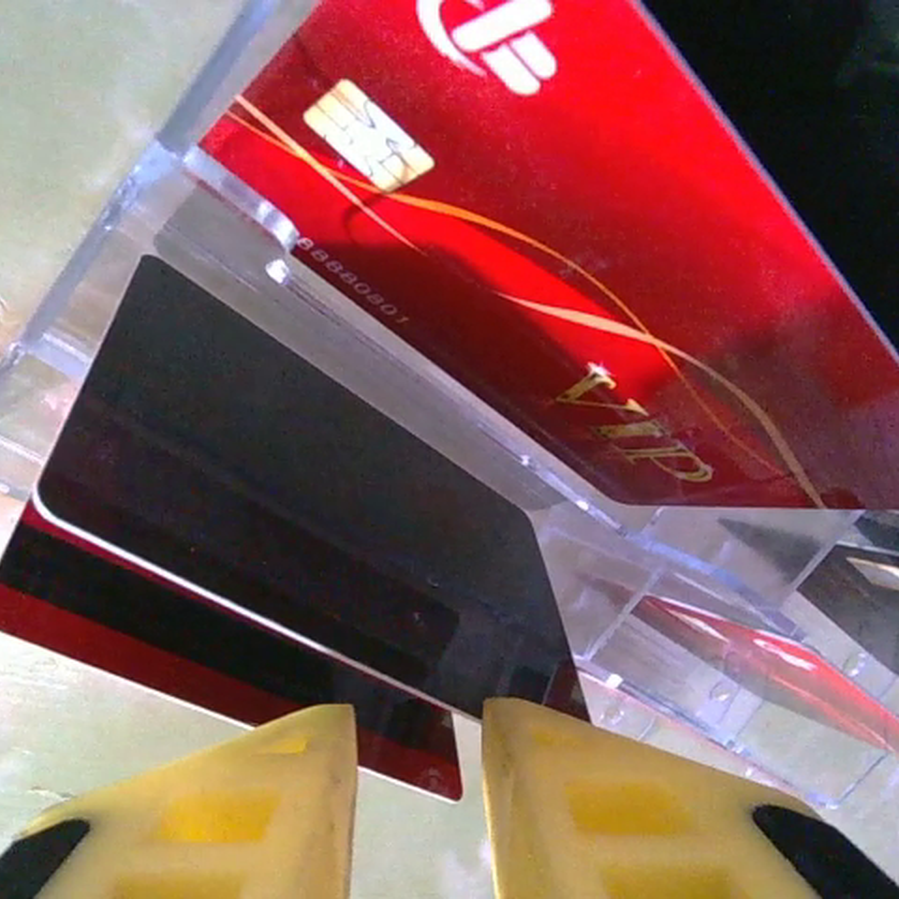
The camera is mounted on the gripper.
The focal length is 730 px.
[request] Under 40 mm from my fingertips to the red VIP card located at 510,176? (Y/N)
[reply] N
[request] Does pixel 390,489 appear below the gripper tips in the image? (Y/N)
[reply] N
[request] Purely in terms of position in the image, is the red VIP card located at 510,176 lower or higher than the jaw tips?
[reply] higher
